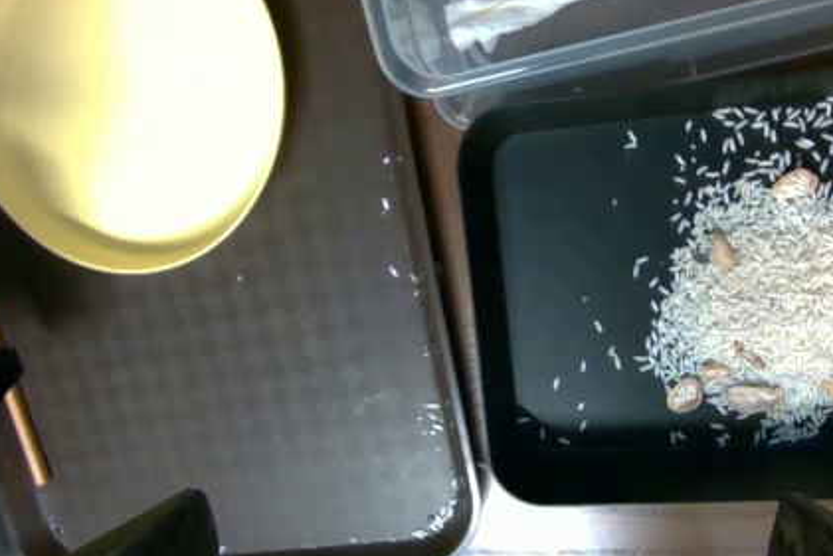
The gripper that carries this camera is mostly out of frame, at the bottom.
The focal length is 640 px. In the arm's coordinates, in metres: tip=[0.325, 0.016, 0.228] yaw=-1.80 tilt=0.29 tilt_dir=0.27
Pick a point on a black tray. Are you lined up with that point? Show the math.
Black tray: pixel (558, 244)
Where the gripper would land: (553, 302)
Gap right in the image: about 0.001 m
Gap up in the image: about 0.029 m
Image right, in the arm's axes = (cos(yaw), sin(yaw)) = (cos(-1.80), sin(-1.80)) = (-0.227, -0.974)
Image up, in the arm's axes = (-sin(yaw), cos(yaw)) = (0.974, -0.227)
Move = gap right * image right + gap up * image up = 0.001 * (-0.227, -0.974) + 0.029 * (0.974, -0.227) = (0.028, -0.008) m
New position = tip + move = (0.325, 0.016) + (0.028, -0.008) = (0.353, 0.008) m
Distance to move = sqrt(0.028^2 + (-0.008)^2) = 0.029 m
Lined up (within 0.02 m)? 0.029 >= 0.02, so no
